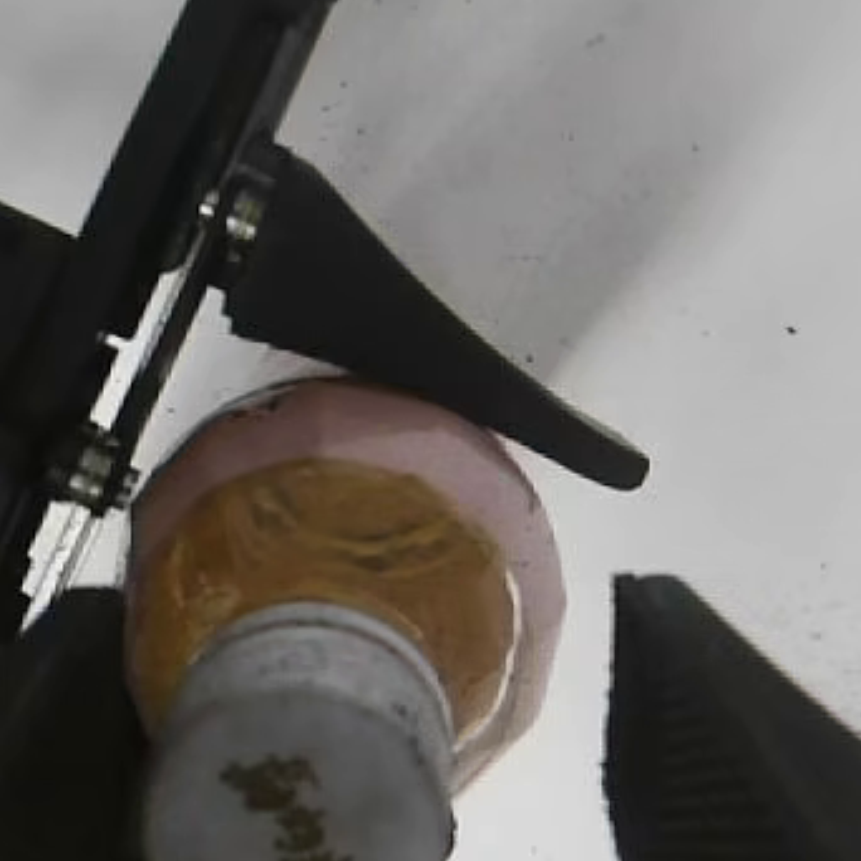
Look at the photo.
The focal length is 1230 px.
[request] Tell me the end-effector-frame translation to the cap at 295,804. Measure in cm. Return JSON. Count right and down and forward as positive.
[reply] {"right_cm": -1, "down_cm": 1, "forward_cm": -1}
